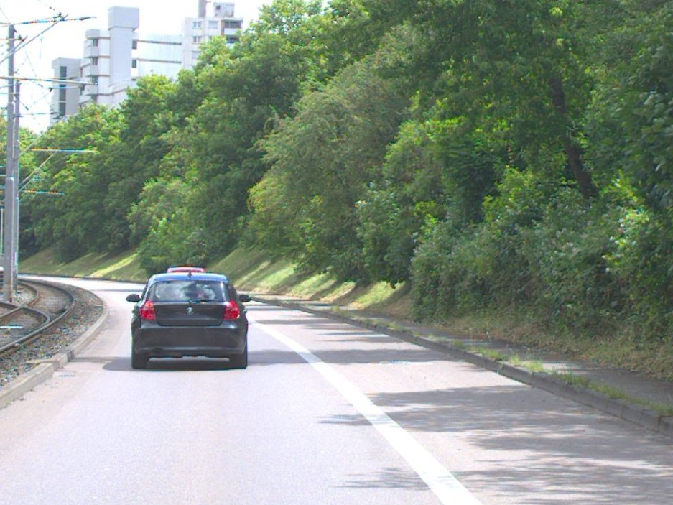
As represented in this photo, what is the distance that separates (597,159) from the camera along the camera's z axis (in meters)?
43.9

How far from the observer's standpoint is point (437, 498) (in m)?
16.3

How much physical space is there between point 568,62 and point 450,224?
23473mm

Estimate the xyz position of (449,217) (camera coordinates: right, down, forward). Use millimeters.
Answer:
(2978, -916, 64695)

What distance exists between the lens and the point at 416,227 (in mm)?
70354

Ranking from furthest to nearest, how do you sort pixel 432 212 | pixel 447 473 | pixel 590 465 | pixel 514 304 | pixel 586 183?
pixel 432 212 > pixel 514 304 > pixel 586 183 > pixel 590 465 > pixel 447 473

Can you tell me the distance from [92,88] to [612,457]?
4288 cm

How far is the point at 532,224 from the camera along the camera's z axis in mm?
47396

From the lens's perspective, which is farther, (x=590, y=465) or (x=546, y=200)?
(x=546, y=200)

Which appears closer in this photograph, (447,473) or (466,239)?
(447,473)

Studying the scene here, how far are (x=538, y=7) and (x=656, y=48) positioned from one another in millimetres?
11613

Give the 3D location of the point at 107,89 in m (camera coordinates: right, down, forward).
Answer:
(-5.75, -4.08, 61.91)

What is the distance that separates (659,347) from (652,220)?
1810 mm

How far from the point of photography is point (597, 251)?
37386 millimetres

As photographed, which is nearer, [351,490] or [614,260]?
[351,490]

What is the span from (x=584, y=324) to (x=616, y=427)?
56.0ft

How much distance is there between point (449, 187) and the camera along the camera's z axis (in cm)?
6111

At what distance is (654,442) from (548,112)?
2383 cm

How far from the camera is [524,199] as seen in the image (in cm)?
4848

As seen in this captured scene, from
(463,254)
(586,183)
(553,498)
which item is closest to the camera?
(553,498)

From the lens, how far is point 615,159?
40542 millimetres

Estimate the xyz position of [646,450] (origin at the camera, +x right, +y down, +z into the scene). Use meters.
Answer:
(2.64, 1.67, 20.95)

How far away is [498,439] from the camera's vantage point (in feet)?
72.3
